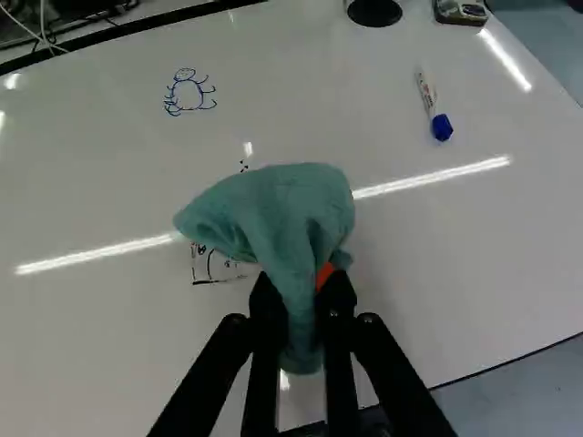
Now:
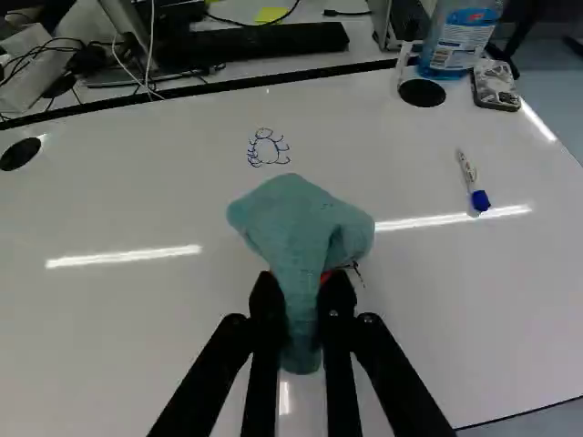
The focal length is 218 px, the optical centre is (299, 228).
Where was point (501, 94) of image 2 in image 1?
[464, 6]
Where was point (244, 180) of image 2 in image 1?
[161, 133]
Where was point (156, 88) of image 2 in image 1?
[56, 41]
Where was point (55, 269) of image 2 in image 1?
out of view
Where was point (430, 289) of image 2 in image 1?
[383, 235]
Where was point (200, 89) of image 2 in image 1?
[109, 34]
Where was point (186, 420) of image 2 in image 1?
on the gripper
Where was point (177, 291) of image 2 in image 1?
[83, 274]
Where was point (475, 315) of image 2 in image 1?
[435, 258]
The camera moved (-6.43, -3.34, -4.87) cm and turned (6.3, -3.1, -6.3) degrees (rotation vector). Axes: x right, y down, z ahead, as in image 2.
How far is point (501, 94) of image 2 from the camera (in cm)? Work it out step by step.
In image 1: (464, 6)
Lens distortion: too large to triangulate
Estimated depth ≈ 39.9 cm
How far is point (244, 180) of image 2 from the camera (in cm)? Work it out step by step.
In image 1: (161, 133)
Lens distortion: small
Without the rotation = (161, 133) rotated by (-6.3, 3.1, 6.3) degrees = (191, 150)
Parallax in x = 191 - 244 = -53 px
Pixels from centre = 191 - 299 = -108 px
Depth = (focal length · move right - pixels from centre · move ahead) / parallax = (218 · (-6.43) - (-108) · (-4.87)) / (-53) = (-1401.74 - 525.96) / (-53) = -1927.7 / (-53) = 36.4 cm
